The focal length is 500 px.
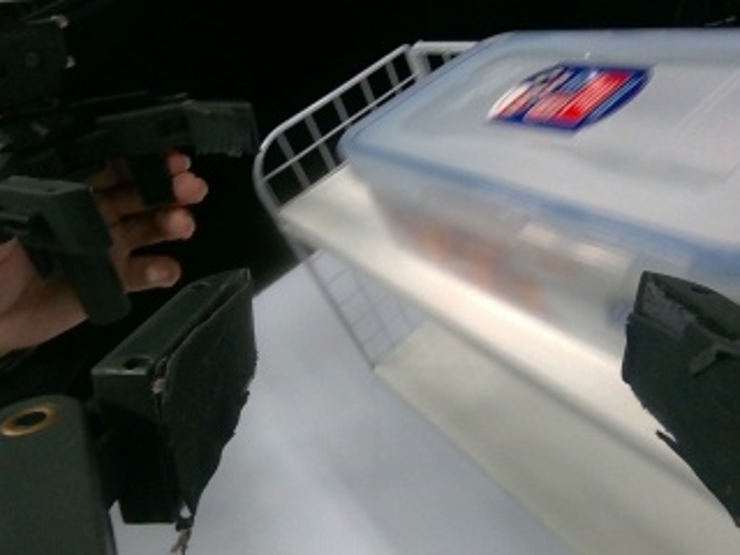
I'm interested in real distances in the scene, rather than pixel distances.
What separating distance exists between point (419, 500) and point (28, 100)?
0.350m

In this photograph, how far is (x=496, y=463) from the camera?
362 millimetres

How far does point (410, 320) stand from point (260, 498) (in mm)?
215

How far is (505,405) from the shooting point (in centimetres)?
39.3

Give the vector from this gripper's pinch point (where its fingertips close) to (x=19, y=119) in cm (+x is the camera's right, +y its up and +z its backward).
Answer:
(-17.5, 8.0, -12.5)

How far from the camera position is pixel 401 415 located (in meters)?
0.441

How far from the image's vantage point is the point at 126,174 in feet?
0.903

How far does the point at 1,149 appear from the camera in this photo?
21.6 cm

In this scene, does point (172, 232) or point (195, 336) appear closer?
point (195, 336)

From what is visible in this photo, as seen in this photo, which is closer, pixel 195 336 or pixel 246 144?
pixel 195 336

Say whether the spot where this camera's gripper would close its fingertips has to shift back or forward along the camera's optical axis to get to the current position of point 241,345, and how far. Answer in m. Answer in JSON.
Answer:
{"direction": "back", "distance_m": 0.023}

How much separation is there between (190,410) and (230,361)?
0.54 inches

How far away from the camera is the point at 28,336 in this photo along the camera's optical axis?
287mm

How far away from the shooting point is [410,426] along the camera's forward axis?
428 mm

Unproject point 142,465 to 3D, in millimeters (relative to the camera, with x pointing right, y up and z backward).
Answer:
(-30, -25, -68)

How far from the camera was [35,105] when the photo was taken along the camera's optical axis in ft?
0.816

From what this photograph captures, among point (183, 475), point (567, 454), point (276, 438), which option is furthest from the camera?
point (276, 438)

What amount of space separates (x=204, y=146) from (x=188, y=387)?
20.6 cm

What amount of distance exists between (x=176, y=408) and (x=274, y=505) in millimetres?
397

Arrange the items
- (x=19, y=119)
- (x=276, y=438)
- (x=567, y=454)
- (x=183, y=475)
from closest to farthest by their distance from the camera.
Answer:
(x=183, y=475), (x=19, y=119), (x=567, y=454), (x=276, y=438)

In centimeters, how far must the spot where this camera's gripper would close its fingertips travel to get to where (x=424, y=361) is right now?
35.4

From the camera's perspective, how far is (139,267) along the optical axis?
302 millimetres

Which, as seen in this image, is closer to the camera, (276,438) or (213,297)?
(213,297)

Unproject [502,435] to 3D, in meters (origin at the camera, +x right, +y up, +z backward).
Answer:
(0.101, -0.120, -0.376)

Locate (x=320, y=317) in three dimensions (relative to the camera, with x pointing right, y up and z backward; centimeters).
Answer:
(-5.6, -4.6, -57.9)

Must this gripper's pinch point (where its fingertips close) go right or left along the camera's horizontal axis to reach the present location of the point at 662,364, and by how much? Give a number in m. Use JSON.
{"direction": "right", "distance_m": 0.038}

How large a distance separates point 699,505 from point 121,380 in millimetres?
349
